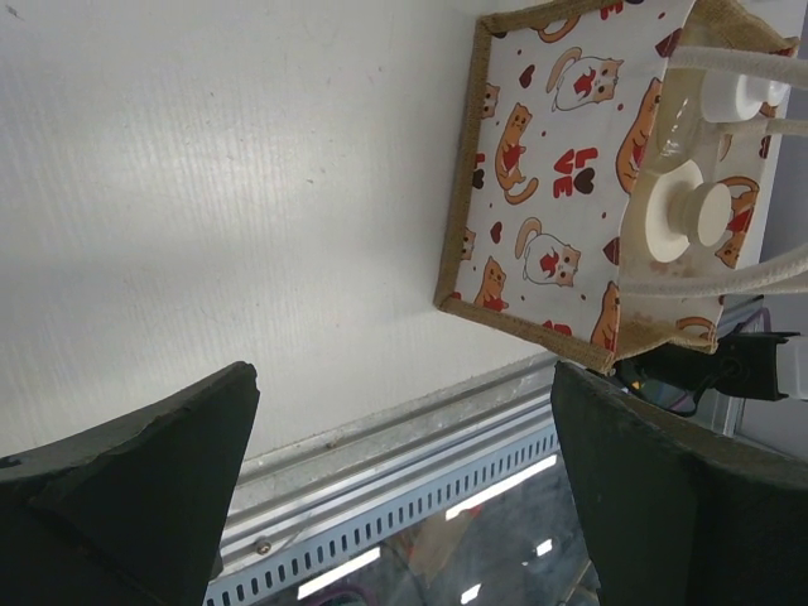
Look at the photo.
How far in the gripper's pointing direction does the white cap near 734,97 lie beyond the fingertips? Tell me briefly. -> Around 156 millimeters to go.
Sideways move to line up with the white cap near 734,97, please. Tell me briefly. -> From here, 162 millimeters to the right.
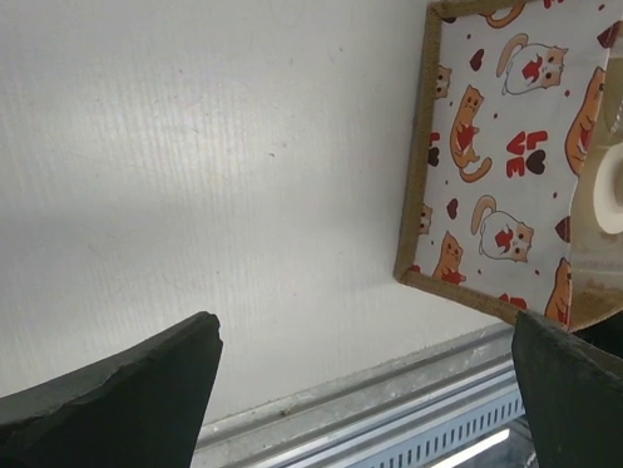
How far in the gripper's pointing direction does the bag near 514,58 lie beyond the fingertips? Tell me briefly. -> Around 219 millimeters to go.
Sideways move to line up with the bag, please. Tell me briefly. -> From here, 92 millimeters to the right.
